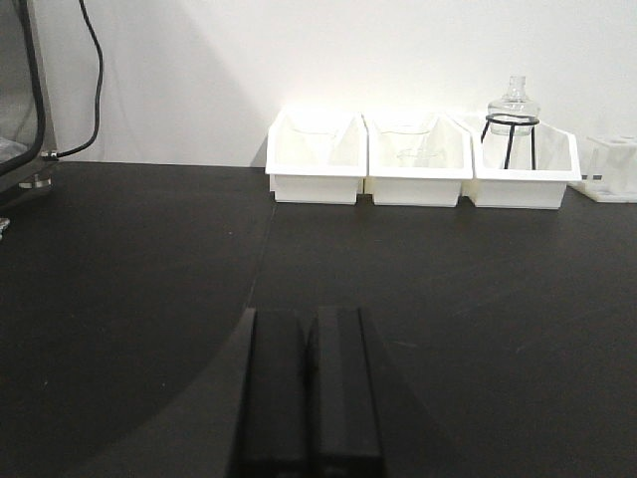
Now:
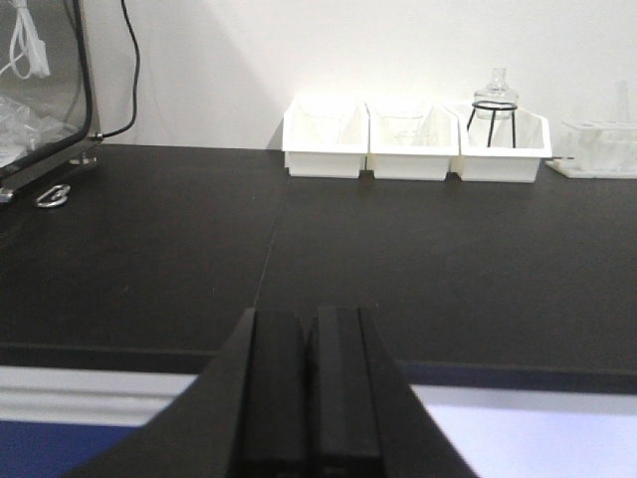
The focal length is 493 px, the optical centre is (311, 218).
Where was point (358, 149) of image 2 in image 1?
[355, 172]
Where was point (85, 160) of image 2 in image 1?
[37, 183]
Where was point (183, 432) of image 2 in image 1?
on the gripper
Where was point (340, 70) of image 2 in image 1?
[334, 77]
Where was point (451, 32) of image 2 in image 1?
[460, 34]
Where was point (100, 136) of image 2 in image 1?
[54, 156]
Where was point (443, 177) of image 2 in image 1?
[454, 203]
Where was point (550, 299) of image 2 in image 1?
[612, 388]
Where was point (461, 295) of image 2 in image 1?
[495, 383]
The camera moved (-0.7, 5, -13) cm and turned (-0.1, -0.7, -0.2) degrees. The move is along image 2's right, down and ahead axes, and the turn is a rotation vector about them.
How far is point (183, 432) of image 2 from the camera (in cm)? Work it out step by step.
Same point in image 1: it moves with the camera, so can't triangulate
Estimated depth ≈ 7.4 cm
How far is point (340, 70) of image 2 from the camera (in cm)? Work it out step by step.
Same point in image 1: (334, 77)
Lens distortion: small
Corrected for the turn = (334, 77) rotated by (0.1, 0.7, 0.2) degrees = (341, 76)
Parallax in y = 76 - 70 = 6 px, too small to triangulate
Estimated depth ≈ 105.5 cm
